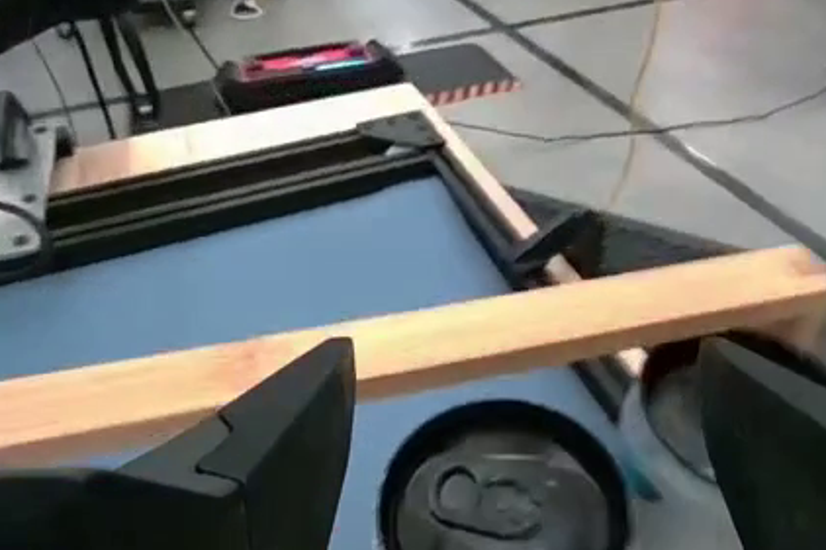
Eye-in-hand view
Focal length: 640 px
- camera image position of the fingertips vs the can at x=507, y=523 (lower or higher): higher
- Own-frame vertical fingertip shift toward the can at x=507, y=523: down
